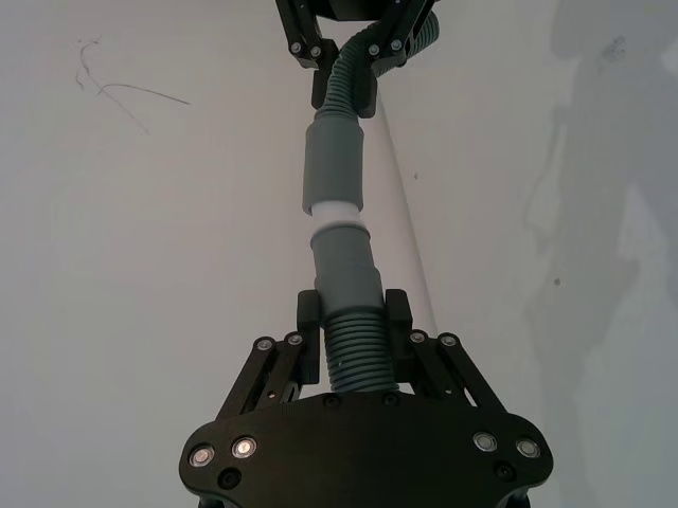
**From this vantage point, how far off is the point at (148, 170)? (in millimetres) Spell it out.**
Four hundred eighty millimetres.

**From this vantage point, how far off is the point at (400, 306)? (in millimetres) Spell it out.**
One hundred fifty-five millimetres.

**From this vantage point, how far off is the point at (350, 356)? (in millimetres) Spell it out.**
One hundred forty-nine millimetres.

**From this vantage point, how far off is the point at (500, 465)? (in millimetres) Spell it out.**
Ninety-one millimetres.

